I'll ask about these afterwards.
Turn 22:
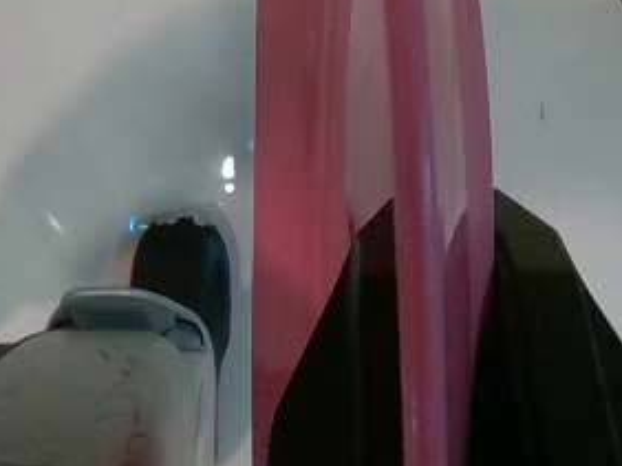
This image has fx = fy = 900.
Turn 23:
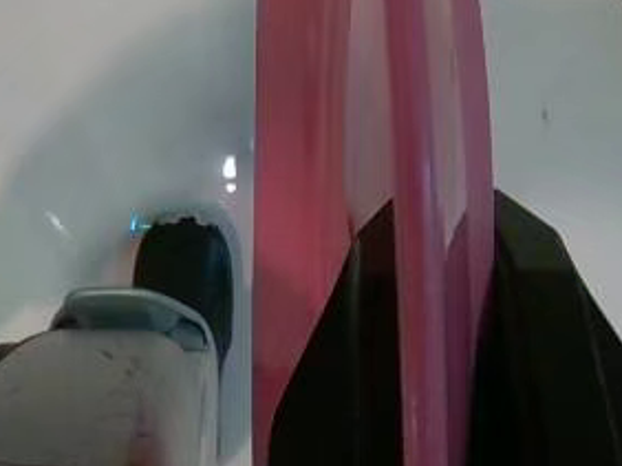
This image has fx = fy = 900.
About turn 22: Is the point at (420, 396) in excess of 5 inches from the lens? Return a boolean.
false
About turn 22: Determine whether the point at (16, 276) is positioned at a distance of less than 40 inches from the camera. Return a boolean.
true
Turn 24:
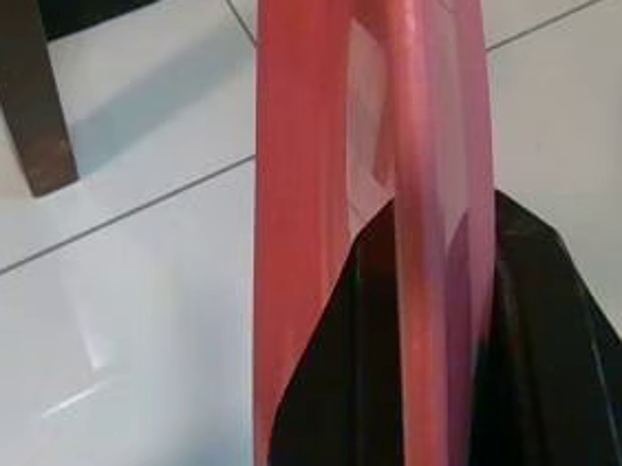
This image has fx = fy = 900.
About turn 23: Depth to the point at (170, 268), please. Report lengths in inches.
The depth of the point at (170, 268) is 24.8 inches.
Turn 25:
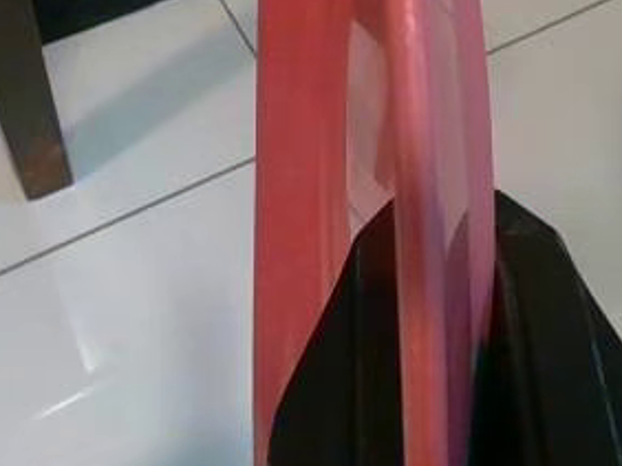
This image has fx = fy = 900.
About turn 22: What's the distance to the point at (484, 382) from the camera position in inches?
The scene depth at the point at (484, 382) is 3.2 inches.
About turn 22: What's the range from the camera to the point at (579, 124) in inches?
The distance from the camera to the point at (579, 124) is 26.0 inches.
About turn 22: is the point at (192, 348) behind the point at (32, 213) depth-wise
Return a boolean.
false
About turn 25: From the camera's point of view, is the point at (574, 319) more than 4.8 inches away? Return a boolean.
false
